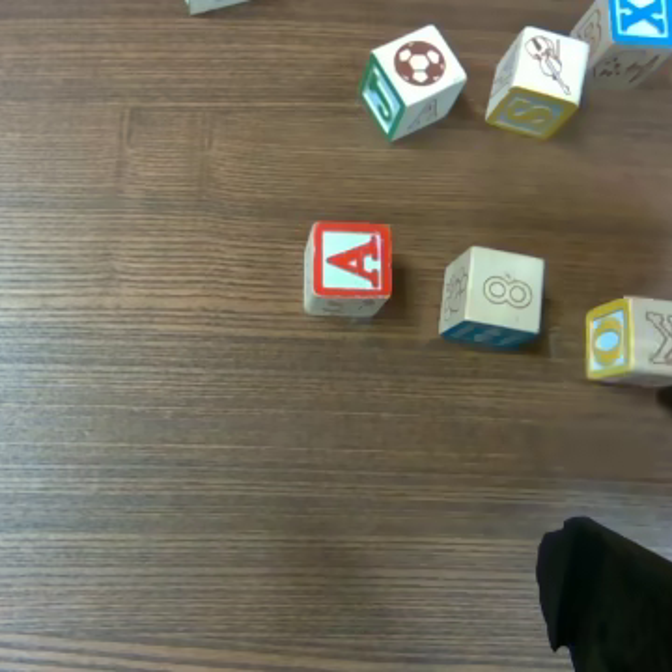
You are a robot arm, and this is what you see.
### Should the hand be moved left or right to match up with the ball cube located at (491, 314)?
right

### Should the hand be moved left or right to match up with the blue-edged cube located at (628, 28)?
right

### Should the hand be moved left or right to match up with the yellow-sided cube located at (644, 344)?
right

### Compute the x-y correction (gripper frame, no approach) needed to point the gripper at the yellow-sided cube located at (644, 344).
right: 0.144 m, then down: 0.031 m

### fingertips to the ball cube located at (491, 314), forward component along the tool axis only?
0.136 m

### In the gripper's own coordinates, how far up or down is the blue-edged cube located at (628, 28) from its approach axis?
up: 0.078 m

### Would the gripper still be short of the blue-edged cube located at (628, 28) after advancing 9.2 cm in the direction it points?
yes

